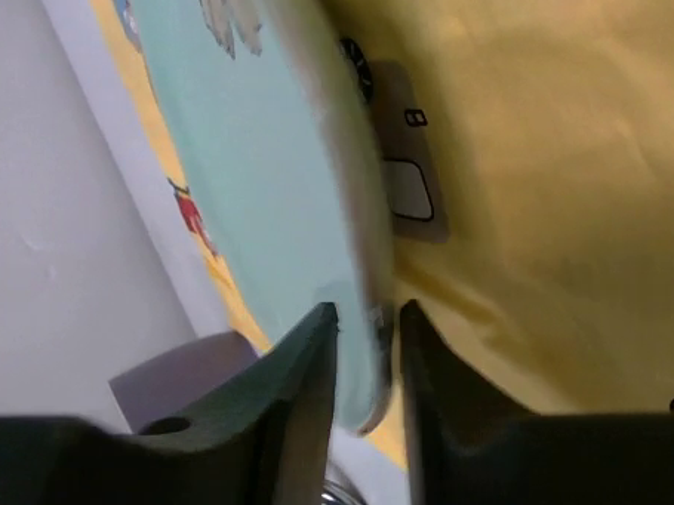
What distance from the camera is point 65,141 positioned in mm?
679

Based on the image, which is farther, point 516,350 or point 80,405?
point 80,405

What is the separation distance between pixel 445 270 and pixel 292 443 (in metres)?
0.090

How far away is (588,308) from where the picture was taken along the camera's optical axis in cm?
11.3

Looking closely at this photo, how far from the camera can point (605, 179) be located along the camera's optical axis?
0.313ft

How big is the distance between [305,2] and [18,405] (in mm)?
743

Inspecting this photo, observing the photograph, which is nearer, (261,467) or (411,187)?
(261,467)

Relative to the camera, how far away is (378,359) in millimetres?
149

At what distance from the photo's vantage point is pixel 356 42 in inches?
5.64

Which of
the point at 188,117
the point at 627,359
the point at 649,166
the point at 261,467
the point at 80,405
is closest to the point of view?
the point at 261,467

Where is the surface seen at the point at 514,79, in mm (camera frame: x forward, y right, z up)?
(103, 32, 31)

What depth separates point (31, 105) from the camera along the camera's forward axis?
0.656 m

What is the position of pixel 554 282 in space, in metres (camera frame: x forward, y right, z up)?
(0.119, 0.045, -0.006)

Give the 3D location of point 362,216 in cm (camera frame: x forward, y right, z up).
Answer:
(13.7, 0.6, 0.8)

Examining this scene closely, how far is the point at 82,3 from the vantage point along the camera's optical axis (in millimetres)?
428

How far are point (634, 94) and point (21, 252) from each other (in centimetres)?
72.7

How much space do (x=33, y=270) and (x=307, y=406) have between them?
705mm

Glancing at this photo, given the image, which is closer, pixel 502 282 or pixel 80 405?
pixel 502 282

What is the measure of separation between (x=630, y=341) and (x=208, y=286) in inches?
17.58

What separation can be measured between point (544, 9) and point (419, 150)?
54mm

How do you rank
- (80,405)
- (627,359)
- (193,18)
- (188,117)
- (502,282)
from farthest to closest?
(80,405), (188,117), (193,18), (502,282), (627,359)

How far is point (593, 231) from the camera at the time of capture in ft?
0.337

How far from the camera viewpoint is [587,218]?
10.3cm
